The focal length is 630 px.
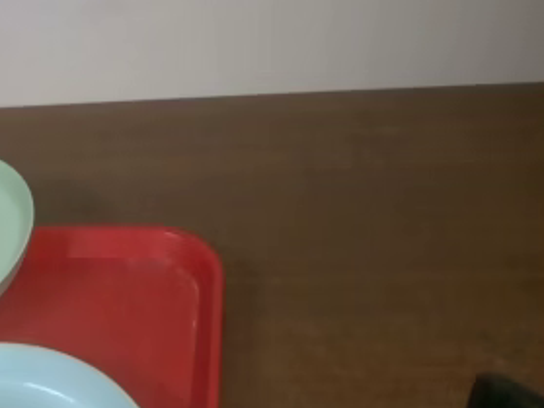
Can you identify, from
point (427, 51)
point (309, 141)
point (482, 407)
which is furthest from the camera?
point (427, 51)

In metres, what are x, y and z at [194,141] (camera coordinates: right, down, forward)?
(-0.068, -0.054, 0.543)

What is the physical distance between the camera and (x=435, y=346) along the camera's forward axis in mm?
349

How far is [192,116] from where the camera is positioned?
1.922ft

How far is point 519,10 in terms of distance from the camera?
2.037ft

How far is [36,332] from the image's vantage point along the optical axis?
1.107 feet

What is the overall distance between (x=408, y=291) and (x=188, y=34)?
0.33m

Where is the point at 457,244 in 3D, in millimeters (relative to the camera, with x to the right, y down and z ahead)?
(113, 25, 426)

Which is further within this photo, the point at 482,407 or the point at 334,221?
the point at 334,221

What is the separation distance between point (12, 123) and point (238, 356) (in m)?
0.36

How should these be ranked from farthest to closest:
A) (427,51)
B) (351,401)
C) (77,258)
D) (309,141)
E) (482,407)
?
(427,51), (309,141), (77,258), (351,401), (482,407)

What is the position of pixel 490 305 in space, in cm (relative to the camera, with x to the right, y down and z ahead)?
(11.7, 5.5, 37.8)

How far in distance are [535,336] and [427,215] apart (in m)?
0.12

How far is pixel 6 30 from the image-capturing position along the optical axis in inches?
22.25

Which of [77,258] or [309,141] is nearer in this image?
[77,258]

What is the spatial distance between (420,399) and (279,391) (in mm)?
65

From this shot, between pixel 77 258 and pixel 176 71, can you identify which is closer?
pixel 77 258

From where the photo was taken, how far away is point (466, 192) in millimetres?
479

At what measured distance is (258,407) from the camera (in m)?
0.31

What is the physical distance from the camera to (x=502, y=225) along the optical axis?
1.465 feet

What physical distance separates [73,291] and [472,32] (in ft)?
1.49

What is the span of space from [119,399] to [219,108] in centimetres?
36.4

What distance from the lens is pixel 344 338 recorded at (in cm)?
35.1
